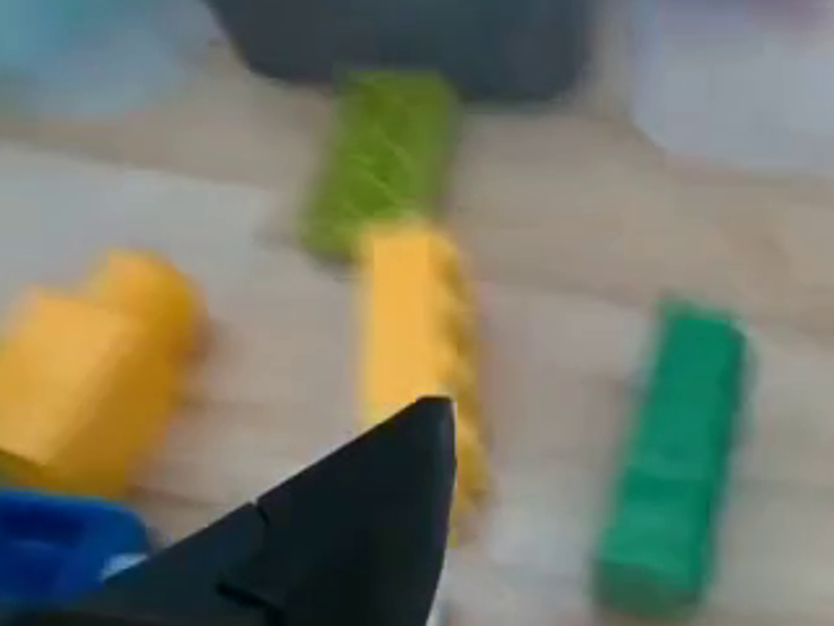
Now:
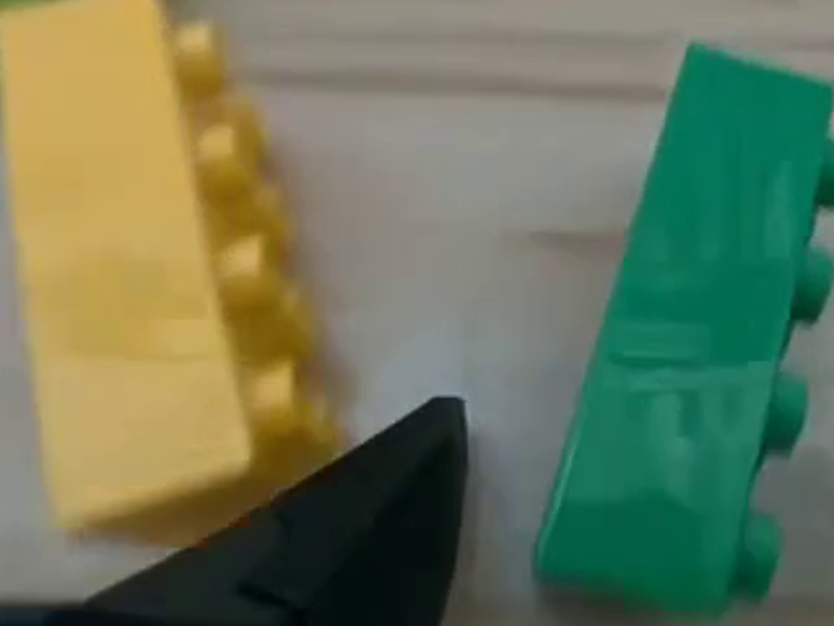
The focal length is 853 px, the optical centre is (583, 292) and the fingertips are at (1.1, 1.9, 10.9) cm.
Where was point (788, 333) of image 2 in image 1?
[719, 455]
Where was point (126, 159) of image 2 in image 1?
[413, 308]
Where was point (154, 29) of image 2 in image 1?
[425, 253]
